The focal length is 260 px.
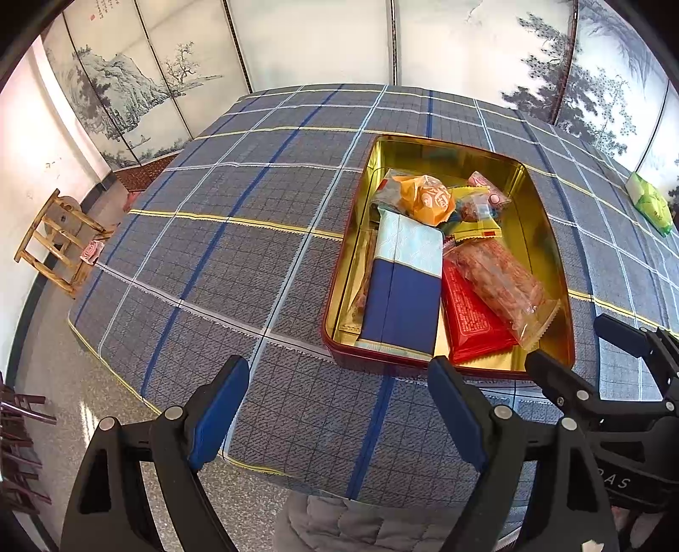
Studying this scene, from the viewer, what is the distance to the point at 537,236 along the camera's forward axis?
19.4cm

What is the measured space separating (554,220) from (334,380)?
31.7 centimetres

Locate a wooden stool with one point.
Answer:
(60, 238)

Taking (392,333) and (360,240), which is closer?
(392,333)

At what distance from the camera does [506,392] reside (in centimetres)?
15.9

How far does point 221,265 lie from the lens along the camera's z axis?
0.24 metres

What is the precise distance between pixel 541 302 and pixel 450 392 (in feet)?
0.44

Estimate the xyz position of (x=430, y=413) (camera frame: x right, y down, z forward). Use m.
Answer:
(0.066, 0.089, 0.162)

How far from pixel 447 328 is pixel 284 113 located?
0.48 meters

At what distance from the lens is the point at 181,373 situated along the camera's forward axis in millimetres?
193

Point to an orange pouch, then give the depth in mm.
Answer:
(429, 200), 191 mm

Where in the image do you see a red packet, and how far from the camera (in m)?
[471,319], 0.176 m

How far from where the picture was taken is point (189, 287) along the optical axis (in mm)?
237

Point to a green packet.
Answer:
(649, 204)

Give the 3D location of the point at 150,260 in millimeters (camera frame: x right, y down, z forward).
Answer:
(-235, -35, 265)

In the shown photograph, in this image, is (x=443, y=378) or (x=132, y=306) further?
(x=132, y=306)

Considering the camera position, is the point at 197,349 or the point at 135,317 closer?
the point at 197,349

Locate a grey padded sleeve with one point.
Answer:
(352, 527)

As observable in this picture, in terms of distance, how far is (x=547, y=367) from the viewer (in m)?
0.10

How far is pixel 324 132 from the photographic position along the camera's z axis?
35.5 cm

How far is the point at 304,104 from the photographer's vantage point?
436 mm

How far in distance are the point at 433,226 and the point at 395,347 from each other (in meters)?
0.11
